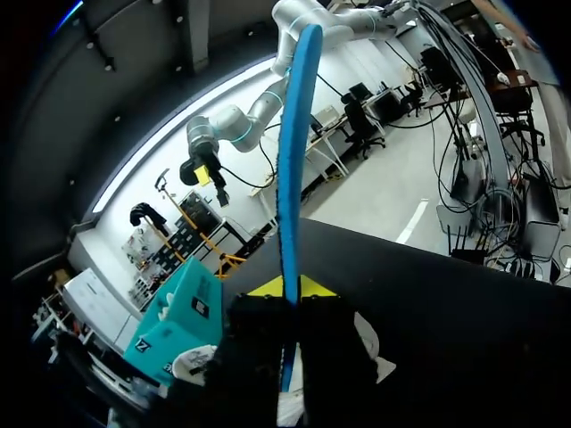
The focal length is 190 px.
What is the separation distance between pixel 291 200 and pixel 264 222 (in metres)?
3.177

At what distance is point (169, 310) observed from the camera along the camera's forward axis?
0.948ft

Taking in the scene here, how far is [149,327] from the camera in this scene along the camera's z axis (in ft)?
1.368

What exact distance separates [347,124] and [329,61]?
173.1 cm

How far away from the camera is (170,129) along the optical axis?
2401 millimetres

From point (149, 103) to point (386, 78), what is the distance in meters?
4.934

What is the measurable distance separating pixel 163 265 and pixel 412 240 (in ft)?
10.389

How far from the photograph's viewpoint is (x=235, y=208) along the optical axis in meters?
3.025

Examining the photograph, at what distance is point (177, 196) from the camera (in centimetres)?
267.4

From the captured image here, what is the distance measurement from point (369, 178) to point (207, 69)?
10.403ft

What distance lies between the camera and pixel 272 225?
10.694 ft

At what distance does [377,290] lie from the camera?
239mm

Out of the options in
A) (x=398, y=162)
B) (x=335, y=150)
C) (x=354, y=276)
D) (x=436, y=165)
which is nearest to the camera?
(x=354, y=276)

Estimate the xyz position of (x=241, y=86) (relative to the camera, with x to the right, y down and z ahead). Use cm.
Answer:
(-88.5, -229.3, 284.2)

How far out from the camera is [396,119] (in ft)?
11.101

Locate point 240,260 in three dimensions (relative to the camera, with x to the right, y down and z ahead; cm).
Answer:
(-68.6, 70.9, 251.5)

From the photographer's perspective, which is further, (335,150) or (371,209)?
(335,150)

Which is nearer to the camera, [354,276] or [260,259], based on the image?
[354,276]

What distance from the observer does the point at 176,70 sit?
2028 millimetres

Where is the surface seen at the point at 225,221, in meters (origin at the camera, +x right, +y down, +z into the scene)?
(-0.924, 0.163, 2.608)

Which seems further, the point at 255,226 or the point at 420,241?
the point at 255,226

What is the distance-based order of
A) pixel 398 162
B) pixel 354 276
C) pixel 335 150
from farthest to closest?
1. pixel 335 150
2. pixel 398 162
3. pixel 354 276

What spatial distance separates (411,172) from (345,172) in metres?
1.354
